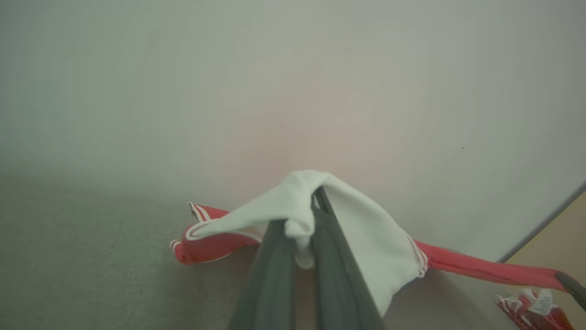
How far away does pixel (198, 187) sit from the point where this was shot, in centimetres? 40.6
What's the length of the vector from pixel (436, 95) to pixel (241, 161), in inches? 15.8
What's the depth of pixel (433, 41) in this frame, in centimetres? 37.1
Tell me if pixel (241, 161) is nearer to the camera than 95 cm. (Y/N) Y
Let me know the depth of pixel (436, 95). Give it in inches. 17.0
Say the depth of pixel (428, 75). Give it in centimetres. 40.4
